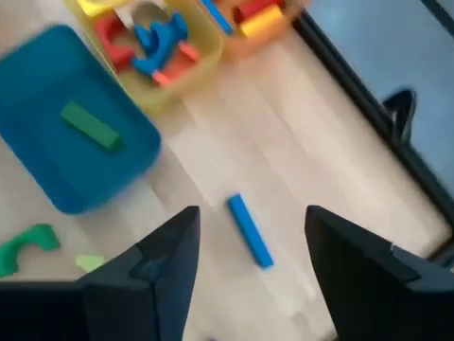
If the robot picked up the single green bar, which horizontal direction would it need to carry it to reach the yellow tray at pixel (205, 64)?
Answer:
right
Holding the gripper in place, does the teal tray at pixel (26, 65) have to shift left to align with it horizontally? Reply YES or NO.
Answer:
NO
Moving the teal tray at pixel (26, 65) toward the blue bar block at pixel (248, 230): is that a move to the left or to the right in this view?
Answer:
right
Take the yellow tray at pixel (205, 64) as the reference point: in the frame, is the single green bar up or down from it?
Answer:
down
